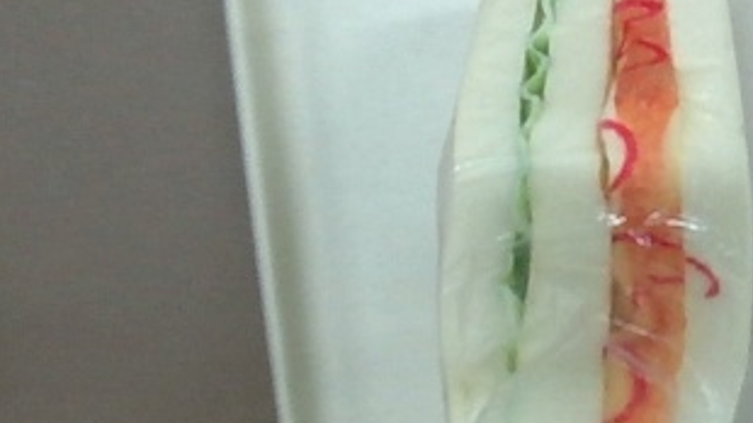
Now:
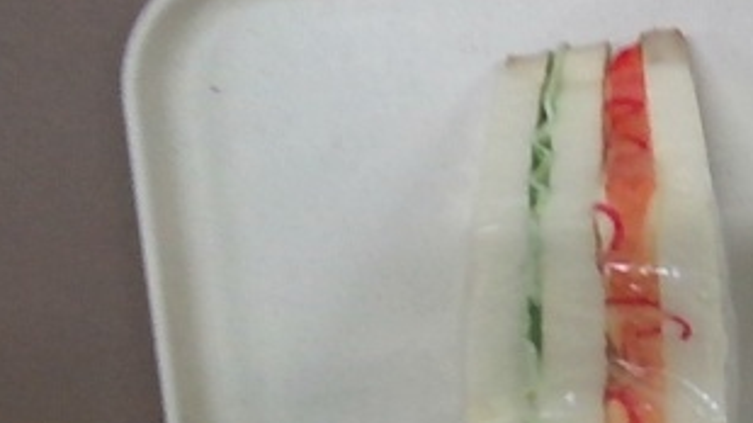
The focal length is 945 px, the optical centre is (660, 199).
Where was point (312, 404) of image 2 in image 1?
[403, 287]
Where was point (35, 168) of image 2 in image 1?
[135, 55]
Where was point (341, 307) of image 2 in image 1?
[432, 191]
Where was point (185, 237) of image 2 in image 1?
[282, 120]
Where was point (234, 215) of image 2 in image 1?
[329, 99]
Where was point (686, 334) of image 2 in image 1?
moved
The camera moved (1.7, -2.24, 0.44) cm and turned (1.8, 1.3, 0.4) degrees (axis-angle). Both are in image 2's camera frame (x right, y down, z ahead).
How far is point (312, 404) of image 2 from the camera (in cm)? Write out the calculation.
Match in image 1: (403, 287)
Lens distortion: small
Corrected for the turn = (403, 287) rotated by (-1.8, -1.3, -0.4) degrees = (380, 320)
Disparity in y = 320 − 404 = -84 px
Pixels from centre = 320 − 199 = 121 px
Depth = (focal length × move down − pixels from centre × move ahead) ÷ disparity = (945 × (-2.24) − 121 × 0.44) ÷ (-84) = (-2116.8 − 53.24) ÷ (-84) = -2170.04 ÷ (-84) = 25.8 cm
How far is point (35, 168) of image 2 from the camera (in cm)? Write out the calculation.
Match in image 1: (135, 55)
Lens distortion: small
Corrected for the turn = (135, 55) rotated by (-1.8, -1.3, -0.4) degrees = (108, 87)
Disparity in y = 87 − 168 = -81 px
Pixels from centre = 87 − 199 = -112 px
Depth = (focal length × move down − pixels from centre × move ahead) ÷ disparity = (945 × (-2.24) − (-112) × 0.44) ÷ (-81) = (-2116.8 − (-49.28)) ÷ (-81) = -2067.52 ÷ (-81) = 25.5 cm
